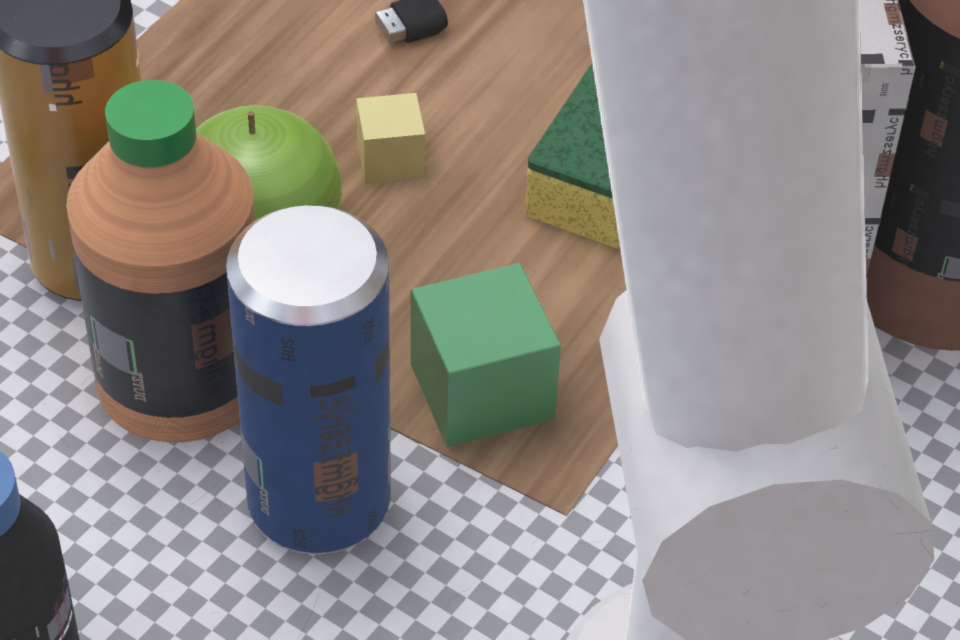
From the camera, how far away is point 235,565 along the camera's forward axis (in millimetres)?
791

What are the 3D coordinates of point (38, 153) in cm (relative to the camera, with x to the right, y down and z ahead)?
(-16.4, -6.2, 80.9)

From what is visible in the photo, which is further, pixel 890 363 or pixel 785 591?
pixel 890 363

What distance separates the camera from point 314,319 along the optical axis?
0.696 metres

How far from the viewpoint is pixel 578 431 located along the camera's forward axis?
83.5 centimetres

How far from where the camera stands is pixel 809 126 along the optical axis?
0.489 meters

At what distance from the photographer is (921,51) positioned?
77.5cm

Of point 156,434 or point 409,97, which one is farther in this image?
point 409,97

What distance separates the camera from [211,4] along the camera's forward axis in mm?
995

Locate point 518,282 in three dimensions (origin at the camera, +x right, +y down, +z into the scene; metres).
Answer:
(0.015, -0.014, 0.826)

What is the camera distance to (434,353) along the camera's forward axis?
80.9 cm

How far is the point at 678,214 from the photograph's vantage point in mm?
509

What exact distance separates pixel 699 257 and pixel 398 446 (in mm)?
329

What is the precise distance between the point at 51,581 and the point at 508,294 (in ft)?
0.723

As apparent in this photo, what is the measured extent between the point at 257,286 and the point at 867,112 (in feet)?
0.700

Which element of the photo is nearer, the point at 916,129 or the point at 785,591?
the point at 785,591

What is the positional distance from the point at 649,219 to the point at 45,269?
403mm
